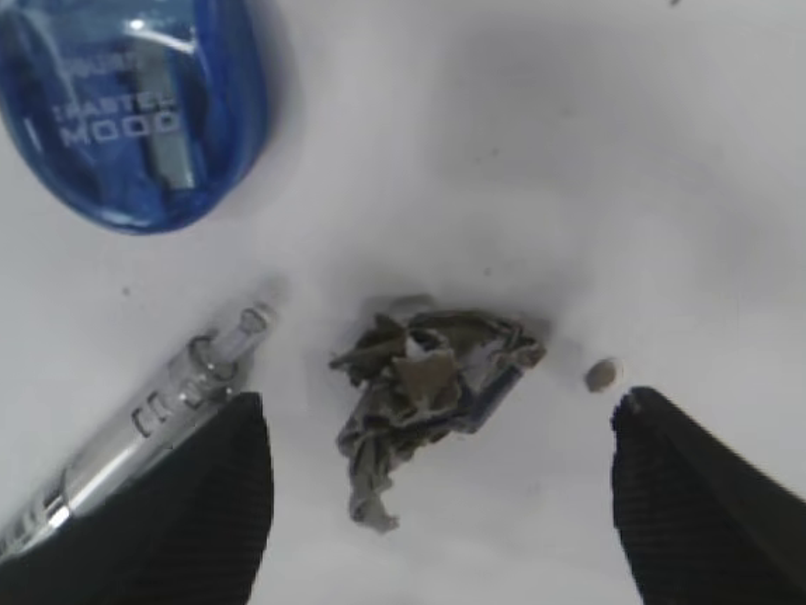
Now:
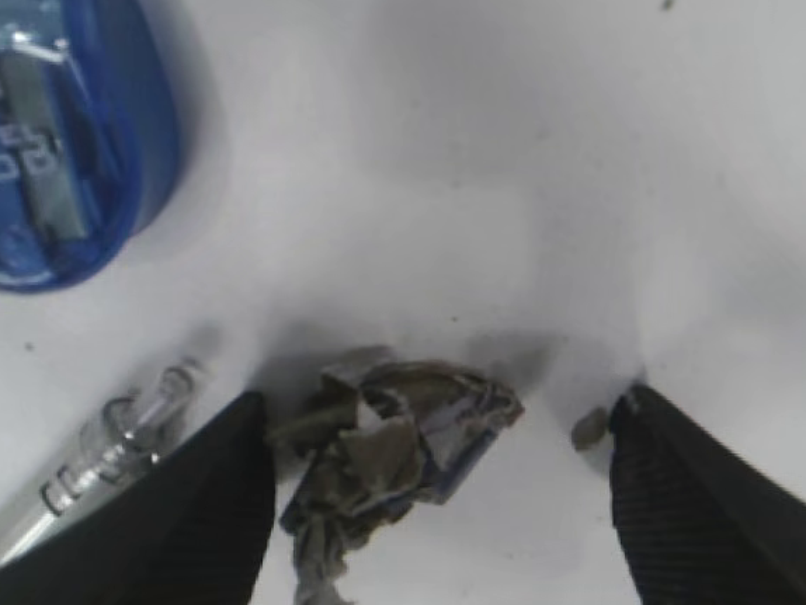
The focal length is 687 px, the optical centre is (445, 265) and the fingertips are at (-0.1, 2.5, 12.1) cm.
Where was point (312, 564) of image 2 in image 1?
[364, 475]
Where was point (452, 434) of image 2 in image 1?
[485, 369]
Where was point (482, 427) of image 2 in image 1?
[511, 361]
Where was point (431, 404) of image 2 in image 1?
[466, 345]
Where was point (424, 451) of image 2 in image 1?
[461, 384]
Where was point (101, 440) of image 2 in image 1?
[188, 369]
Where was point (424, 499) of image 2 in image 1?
[459, 427]
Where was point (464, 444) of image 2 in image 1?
[495, 374]
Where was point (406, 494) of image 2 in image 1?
[444, 419]
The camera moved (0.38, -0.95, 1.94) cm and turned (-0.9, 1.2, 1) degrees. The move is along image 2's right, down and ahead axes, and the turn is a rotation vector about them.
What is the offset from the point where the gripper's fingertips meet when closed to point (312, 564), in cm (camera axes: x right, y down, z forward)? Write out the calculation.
In image 1: (364, 475)
Lens distortion: small
Corrected for the turn = (364, 475) rotated by (0.9, -1.2, -1) degrees = (353, 465)
Shift in y = 465 - 564 = -99 px
Pixels from centre = 465 - 265 = 200 px
Depth = (focal length * move down - pixels from centre * move ahead) / shift = (687 * (-0.95) - 200 * 1.94) / (-99) = (-652.65 - 388) / (-99) = -1040.65 / (-99) = 10.5 cm
Right of the camera = (x - centre x) * depth / focal length = (312 - 445) * 10.5 / 687 = -2.0 cm
Down from the camera = (y - centre y) * depth / focal length = (564 - 265) * 10.5 / 687 = 4.6 cm
Offset = (right, down, depth) - fingertips = (-2.0, 4.6, 10.5) - (-0.1, 2.5, 12.1) = (-1.9, 2.1, -1.6) cm
Would closing now pinch that exact spot? maybe
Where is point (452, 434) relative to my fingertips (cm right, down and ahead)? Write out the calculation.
In image 1: (485, 369)
Lens distortion: small
Corrected for the turn = (485, 369) rotated by (0.9, -1.2, -1) degrees = (472, 357)
Shift in y = 357 - 434 = -77 px
Pixels from centre = 357 - 265 = 92 px
Depth = (focal length * move down - pixels from centre * move ahead) / shift = (687 * (-0.95) - 92 * 1.94) / (-77) = (-652.65 - 178.48) / (-77) = -831.13 / (-77) = 10.8 cm
Right of the camera = (x - centre x) * depth / focal length = (452 - 445) * 10.8 / 687 = 0.1 cm
Down from the camera = (y - centre y) * depth / focal length = (434 - 265) * 10.8 / 687 = 2.7 cm
Offset = (right, down, depth) - fingertips = (0.1, 2.7, 10.8) - (-0.1, 2.5, 12.1) = (0.2, 0.2, -1.3) cm
Would closing now pinch that exact spot? yes
